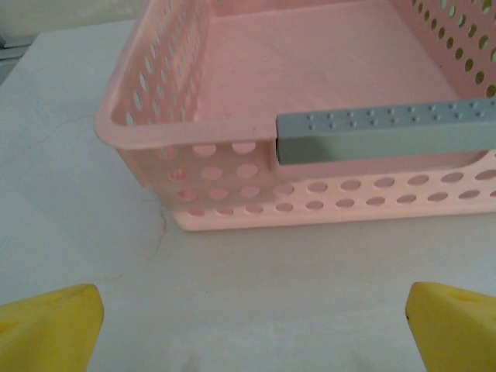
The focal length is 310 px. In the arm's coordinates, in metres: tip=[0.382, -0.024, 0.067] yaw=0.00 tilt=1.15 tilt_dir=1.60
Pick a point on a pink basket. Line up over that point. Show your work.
Pink basket: pixel (207, 73)
Going straight down, the gripper lands at: (263, 342)
Offset right in the picture: about -0.041 m
Offset up in the picture: about 0.210 m
Picture right, in the arm's axes = (cos(yaw), sin(yaw)) = (cos(0.00), sin(0.00)) = (1.000, 0.000)
Picture up, in the arm's axes = (-sin(yaw), cos(yaw)) = (0.000, 1.000)
Move = offset right * picture right + offset up * picture up = -0.041 * (1.000, 0.000) + 0.210 * (0.000, 1.000) = (-0.041, 0.210) m
Target = tip + move = (0.382, -0.024) + (-0.041, 0.210) = (0.341, 0.186) m
Length of the move = sqrt((-0.041)^2 + 0.210^2) = 0.214 m
Lined up to begin with (within 0.02 m)? 0.214 >= 0.02, so no
